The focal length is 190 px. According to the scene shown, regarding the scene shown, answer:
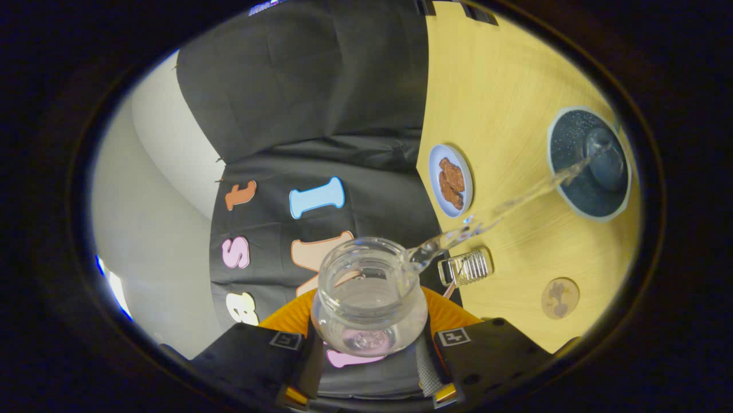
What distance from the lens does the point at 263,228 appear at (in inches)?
33.33

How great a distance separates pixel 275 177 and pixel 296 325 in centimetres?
111.2

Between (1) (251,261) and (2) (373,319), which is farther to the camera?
(1) (251,261)

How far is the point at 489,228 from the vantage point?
0.978 feet

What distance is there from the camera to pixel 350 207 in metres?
0.788

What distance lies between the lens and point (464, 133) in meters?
0.300

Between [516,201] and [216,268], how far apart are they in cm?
134.6

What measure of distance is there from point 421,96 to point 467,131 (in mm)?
716

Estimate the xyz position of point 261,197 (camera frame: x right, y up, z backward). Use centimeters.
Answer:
(-63.7, 11.2, -95.5)

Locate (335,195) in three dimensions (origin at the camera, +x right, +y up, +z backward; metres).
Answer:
(-0.158, 0.095, -0.823)

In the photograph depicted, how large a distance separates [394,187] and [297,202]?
46.4cm

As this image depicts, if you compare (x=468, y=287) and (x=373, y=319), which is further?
(x=468, y=287)

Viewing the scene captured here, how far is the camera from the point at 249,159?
1.167 metres

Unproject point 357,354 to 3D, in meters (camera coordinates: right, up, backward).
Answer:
(-0.008, -0.094, -0.080)

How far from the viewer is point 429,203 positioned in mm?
722

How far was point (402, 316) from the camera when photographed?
86 millimetres

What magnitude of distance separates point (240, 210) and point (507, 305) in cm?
129.0

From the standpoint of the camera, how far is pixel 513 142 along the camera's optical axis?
0.610 feet

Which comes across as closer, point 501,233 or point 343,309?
point 343,309

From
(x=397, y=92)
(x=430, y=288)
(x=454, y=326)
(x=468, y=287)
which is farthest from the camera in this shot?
(x=397, y=92)

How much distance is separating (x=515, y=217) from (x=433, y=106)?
352 mm

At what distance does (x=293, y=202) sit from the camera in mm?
862

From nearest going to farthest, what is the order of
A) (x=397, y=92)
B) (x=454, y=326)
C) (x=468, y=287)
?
(x=454, y=326) < (x=468, y=287) < (x=397, y=92)
